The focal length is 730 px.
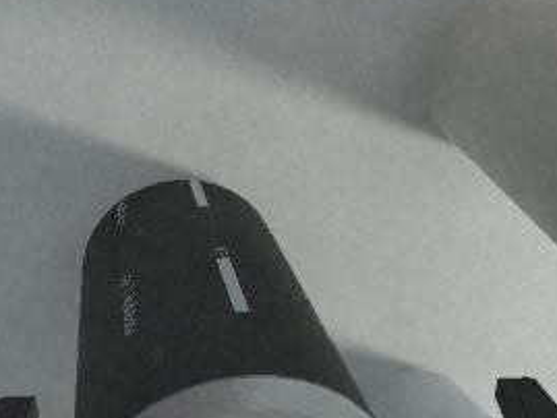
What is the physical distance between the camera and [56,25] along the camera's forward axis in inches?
8.44

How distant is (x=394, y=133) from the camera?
0.252m

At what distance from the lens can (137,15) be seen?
21.9 centimetres

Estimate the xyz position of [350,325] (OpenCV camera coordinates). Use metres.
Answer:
(0.027, 0.044, 0.276)

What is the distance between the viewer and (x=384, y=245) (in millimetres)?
267

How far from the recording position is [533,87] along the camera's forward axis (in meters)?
0.173

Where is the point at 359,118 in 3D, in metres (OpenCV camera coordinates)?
(0.027, -0.030, 0.247)

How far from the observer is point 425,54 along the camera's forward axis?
0.244 m

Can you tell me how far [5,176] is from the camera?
0.227m

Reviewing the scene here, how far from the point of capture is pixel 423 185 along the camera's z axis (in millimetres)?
261
